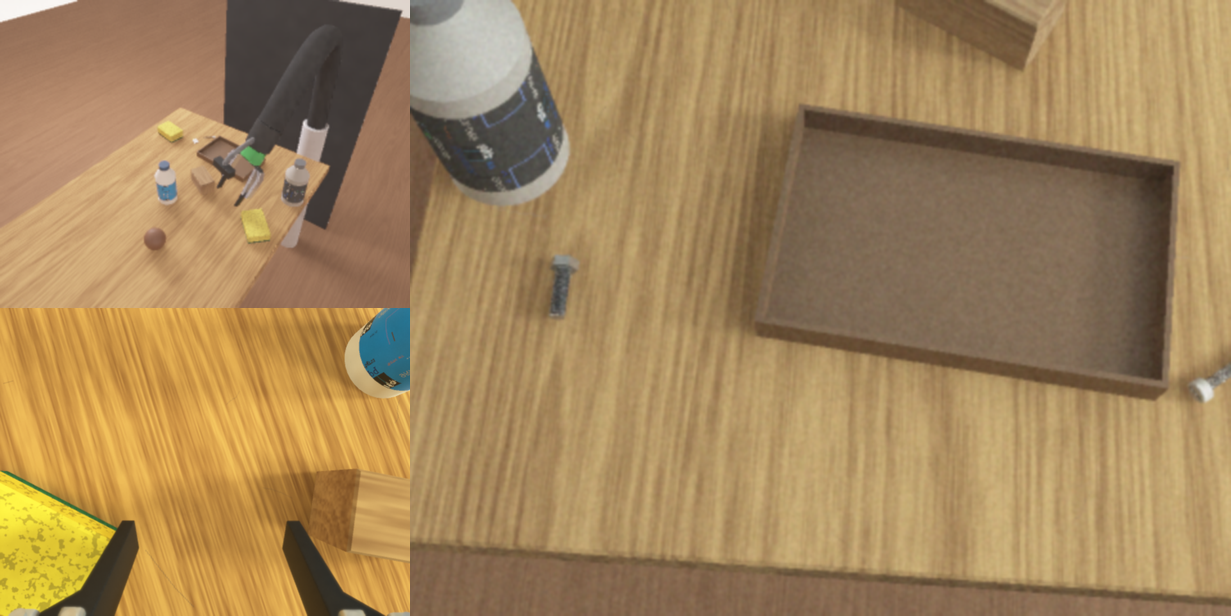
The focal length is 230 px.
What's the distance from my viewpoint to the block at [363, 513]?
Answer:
Approximately 12.3 cm.
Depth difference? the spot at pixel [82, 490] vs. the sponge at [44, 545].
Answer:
Approximately 3.0 cm.
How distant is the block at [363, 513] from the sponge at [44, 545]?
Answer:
Approximately 16.9 cm.
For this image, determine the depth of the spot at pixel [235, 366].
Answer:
Approximately 16.9 cm.
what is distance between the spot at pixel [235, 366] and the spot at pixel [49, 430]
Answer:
Approximately 13.5 cm.
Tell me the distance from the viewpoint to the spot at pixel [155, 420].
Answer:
Approximately 16.2 cm.
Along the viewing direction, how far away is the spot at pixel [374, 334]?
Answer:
Approximately 14.7 cm.
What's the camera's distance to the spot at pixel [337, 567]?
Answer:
Approximately 16.3 cm.
